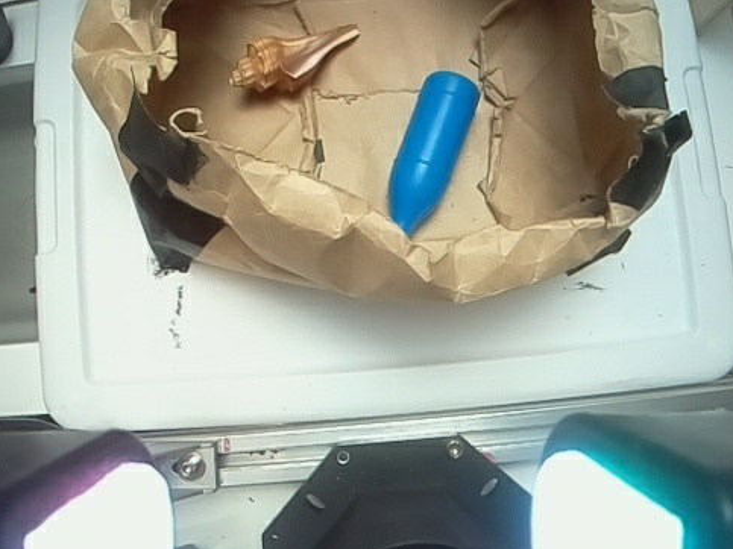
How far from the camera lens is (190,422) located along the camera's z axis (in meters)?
0.285

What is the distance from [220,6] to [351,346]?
0.723 feet

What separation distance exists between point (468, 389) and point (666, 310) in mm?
126

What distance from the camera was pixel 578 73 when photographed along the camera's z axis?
0.302 meters

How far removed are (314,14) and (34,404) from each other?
0.973 feet

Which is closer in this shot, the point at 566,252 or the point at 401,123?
the point at 566,252

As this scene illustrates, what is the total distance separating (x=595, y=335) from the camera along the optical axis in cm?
29.2

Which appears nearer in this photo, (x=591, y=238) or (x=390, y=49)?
(x=591, y=238)

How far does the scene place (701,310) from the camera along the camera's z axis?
0.293 m

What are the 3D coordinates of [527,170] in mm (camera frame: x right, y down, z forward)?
(95, -62, 301)

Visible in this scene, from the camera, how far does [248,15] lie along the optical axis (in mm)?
299

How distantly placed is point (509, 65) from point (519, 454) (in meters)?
0.230

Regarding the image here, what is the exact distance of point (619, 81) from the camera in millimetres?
204

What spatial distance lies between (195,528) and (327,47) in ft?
0.974

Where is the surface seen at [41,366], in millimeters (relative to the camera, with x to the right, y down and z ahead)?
(-199, 56, 289)

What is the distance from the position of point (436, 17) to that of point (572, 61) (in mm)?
87

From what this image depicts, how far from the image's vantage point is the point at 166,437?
28.5cm

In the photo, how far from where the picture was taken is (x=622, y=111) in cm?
19.8

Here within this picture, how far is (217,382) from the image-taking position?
28.7 cm

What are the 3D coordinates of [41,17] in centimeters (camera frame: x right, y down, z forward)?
(-21.4, -17.1, 30.7)
